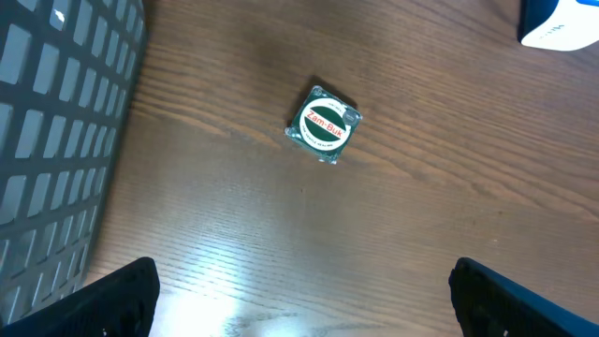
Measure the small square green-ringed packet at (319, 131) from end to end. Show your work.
Real span ≈ 6.3 cm
Opposite edges: (308, 149), (340, 100)
Span in the image = √((340 − 308)² + (149 − 100)²) = 59 px
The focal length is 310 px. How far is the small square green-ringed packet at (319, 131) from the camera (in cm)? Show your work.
Distance from the camera = focal length × real span / span in the image = 310 × 6.3 / 59 = 33.1 cm
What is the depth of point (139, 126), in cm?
32.4
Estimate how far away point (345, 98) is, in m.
0.35
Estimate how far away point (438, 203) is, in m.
0.37
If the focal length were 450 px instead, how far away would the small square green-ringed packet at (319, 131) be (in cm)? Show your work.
Distance from the camera = focal length × real span / span in the image = 450 × 6.3 / 59 = 48.1 cm
